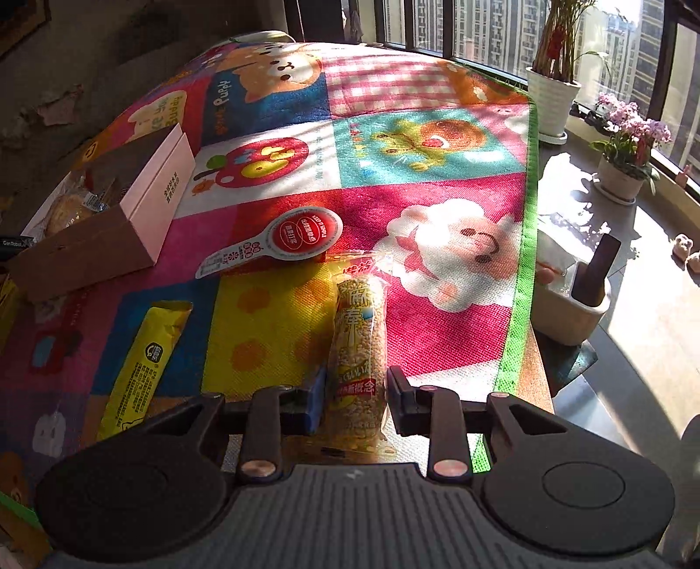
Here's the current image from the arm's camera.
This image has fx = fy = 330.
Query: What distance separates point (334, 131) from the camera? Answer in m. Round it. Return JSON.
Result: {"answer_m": 0.39}
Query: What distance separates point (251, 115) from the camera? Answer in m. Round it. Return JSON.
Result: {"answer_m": 0.42}
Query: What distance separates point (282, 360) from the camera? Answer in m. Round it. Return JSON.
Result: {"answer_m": 0.19}
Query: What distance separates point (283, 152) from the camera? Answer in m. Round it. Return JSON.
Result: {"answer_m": 0.37}
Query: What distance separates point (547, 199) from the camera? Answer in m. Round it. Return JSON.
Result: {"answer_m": 1.18}
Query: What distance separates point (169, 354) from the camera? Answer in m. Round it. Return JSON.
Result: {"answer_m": 0.18}
